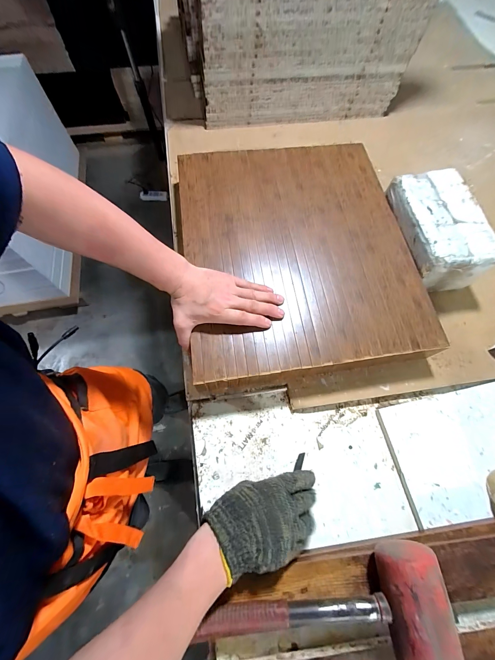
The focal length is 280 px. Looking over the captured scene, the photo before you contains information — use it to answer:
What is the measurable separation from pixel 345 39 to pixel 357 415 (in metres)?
0.72

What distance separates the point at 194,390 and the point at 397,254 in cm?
41.3

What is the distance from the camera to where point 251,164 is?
0.54 meters

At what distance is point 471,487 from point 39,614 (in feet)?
1.97

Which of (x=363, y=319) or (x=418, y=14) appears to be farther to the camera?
(x=418, y=14)

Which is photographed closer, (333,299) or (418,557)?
(418,557)

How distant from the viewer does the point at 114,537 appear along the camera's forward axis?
427 mm

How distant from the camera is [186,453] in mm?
1142

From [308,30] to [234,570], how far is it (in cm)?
87.0

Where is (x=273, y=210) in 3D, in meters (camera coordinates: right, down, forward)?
(0.047, -0.217, 0.500)

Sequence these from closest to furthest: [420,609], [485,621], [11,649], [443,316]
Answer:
1. [11,649]
2. [420,609]
3. [485,621]
4. [443,316]

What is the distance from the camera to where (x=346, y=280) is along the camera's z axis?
45.6cm

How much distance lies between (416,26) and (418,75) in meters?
0.22

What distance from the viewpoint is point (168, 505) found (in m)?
1.14

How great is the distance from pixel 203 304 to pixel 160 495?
1.11 metres

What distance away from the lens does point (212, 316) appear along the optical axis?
1.298 feet

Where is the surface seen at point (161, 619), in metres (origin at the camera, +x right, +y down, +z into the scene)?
(-0.080, 0.271, 0.258)

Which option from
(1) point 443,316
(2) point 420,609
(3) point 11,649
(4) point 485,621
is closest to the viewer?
(3) point 11,649

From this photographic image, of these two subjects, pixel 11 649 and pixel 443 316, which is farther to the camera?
pixel 443 316

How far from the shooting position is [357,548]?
0.35 m

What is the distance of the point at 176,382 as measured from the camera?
1.28 meters

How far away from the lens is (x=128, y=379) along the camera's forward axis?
59.9 centimetres

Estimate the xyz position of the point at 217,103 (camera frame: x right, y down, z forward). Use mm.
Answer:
(-69, -511, 622)
